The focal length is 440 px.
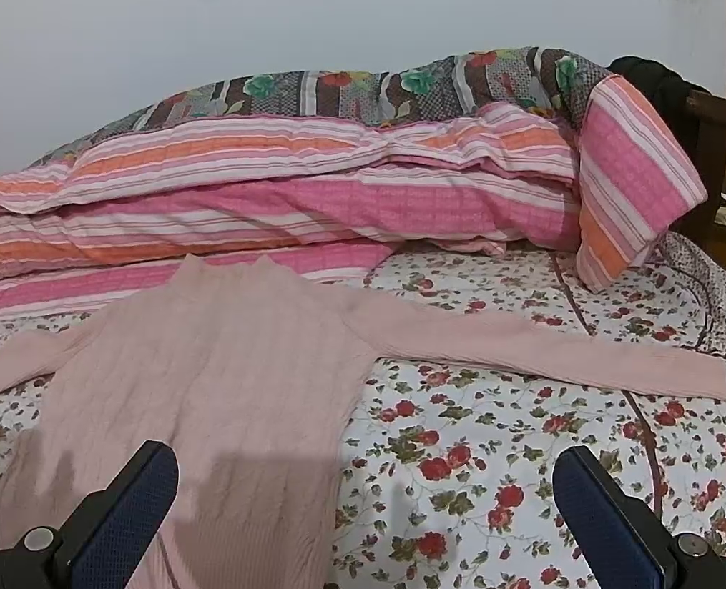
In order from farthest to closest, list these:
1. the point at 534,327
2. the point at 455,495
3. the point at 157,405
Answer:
the point at 534,327
the point at 157,405
the point at 455,495

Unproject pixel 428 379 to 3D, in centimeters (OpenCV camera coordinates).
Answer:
(6.0, 7.9, 40.1)

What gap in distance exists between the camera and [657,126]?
48.6 centimetres

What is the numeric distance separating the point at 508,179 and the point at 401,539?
20.71 inches

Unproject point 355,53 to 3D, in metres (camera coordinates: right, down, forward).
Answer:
(-0.014, -0.464, 0.755)

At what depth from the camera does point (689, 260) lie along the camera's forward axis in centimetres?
55.7

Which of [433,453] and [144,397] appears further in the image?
[144,397]

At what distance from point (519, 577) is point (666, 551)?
24.4 centimetres

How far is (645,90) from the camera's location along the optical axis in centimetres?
58.7

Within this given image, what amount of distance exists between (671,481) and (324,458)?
0.959 ft

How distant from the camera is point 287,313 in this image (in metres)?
0.513

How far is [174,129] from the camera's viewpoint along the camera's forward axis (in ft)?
2.118

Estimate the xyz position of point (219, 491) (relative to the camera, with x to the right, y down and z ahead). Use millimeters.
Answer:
(-108, 146, 294)

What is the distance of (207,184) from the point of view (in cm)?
60.8

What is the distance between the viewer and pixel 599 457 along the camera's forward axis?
0.297 m

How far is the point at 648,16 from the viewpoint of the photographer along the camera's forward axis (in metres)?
0.808

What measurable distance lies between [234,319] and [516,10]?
33.29 inches

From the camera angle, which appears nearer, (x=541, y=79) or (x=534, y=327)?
(x=534, y=327)

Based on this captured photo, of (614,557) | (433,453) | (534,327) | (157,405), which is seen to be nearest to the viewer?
(614,557)

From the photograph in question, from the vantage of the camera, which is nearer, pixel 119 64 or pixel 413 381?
pixel 413 381

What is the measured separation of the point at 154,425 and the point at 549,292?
1.638ft

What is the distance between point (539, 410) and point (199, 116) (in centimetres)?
67.5

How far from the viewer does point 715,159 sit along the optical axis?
1.689 feet
